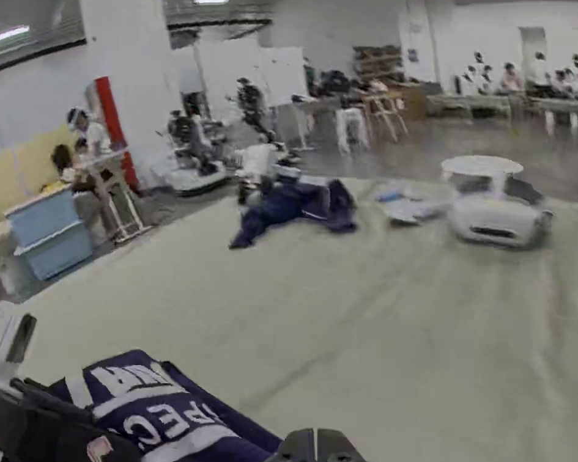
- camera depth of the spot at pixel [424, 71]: 6855 mm
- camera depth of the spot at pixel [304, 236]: 761 mm
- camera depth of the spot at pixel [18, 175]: 3865 mm
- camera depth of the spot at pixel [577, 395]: 243 mm
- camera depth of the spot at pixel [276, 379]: 379 mm
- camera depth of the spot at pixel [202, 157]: 3703 mm
